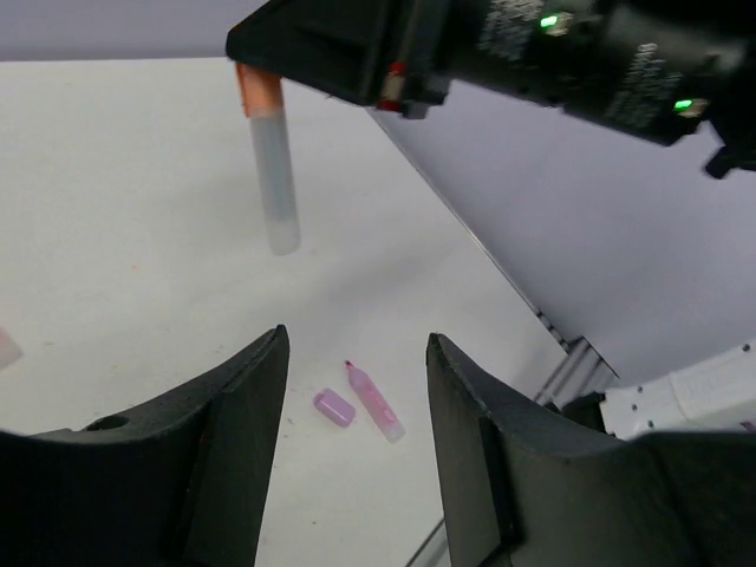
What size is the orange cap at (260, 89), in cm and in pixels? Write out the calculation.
True span: about 2.0 cm
Endpoints: (257, 69), (264, 113)
Apparent span = sqrt((264 - 257)^2 + (113 - 69)^2) = 45 px
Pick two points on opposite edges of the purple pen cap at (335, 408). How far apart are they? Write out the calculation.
True span: about 4.5 cm
Endpoints: (317, 394), (351, 420)
Apparent span = sqrt((351 - 317)^2 + (420 - 394)^2) = 43 px
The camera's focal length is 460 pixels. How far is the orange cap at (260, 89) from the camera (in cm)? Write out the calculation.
Depth = focal length * true span / apparent span = 460 * 2.0 / 45 = 20.4 cm
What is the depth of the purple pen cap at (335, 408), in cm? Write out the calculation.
Depth = focal length * true span / apparent span = 460 * 4.5 / 43 = 48.1 cm
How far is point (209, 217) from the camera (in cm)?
54.7
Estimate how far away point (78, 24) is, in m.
0.540
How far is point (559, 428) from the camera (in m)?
0.076
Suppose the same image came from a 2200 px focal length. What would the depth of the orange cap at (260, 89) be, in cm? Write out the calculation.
Depth = focal length * true span / apparent span = 2200 * 2.0 / 45 = 97.8 cm
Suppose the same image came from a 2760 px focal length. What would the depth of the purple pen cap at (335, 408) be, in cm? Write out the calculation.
Depth = focal length * true span / apparent span = 2760 * 4.5 / 43 = 288.8 cm
